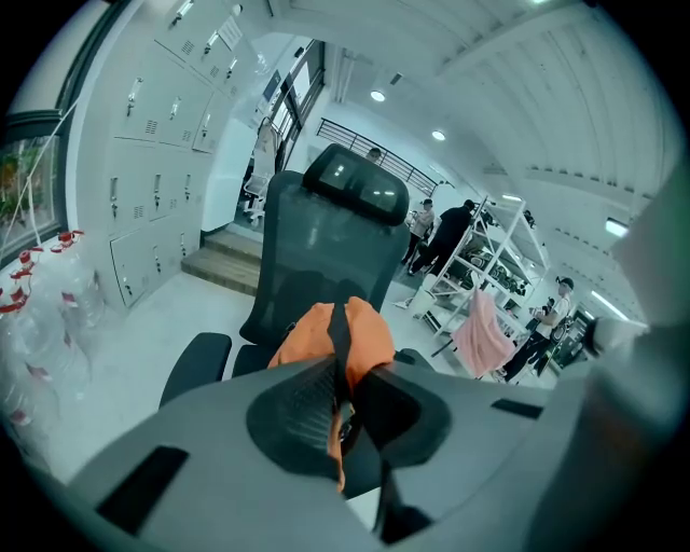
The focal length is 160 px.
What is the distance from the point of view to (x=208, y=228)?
1195 millimetres

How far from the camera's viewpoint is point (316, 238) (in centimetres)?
47.9

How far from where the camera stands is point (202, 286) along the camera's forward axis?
1045 mm

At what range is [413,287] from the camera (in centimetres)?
239.7

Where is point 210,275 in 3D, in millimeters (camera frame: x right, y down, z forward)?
(-1074, 1, 1102)

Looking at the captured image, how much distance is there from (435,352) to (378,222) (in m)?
1.83

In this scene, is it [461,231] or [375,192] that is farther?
[461,231]

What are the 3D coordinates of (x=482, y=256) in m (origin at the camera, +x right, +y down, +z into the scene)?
(1.715, -0.238, 1.648)

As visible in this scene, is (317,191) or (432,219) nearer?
(317,191)

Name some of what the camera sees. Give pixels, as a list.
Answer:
- black strap (340, 322)
- bag (372, 334)

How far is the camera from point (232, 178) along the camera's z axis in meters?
1.24

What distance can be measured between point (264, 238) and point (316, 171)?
0.778ft

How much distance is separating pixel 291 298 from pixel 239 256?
49.10 inches

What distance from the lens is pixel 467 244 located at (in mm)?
1950

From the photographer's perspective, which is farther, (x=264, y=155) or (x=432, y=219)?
(x=432, y=219)

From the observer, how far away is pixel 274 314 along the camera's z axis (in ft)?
1.55

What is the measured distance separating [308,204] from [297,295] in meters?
0.28

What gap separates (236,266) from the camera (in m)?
1.29
